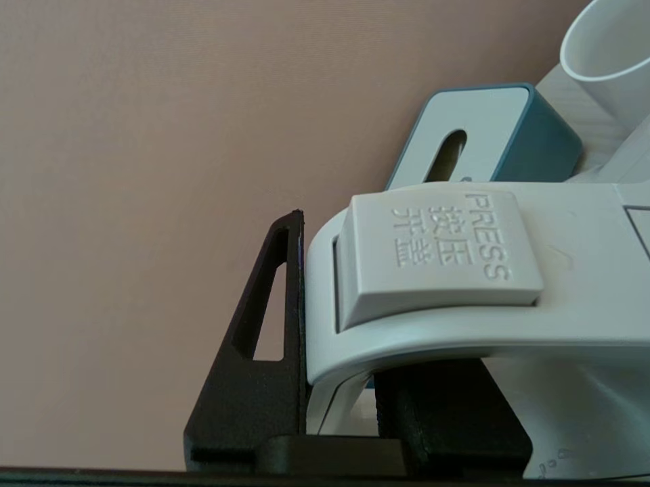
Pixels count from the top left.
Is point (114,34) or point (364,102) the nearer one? point (114,34)
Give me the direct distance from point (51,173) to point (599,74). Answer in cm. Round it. 42cm
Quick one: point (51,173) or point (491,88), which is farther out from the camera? point (491,88)
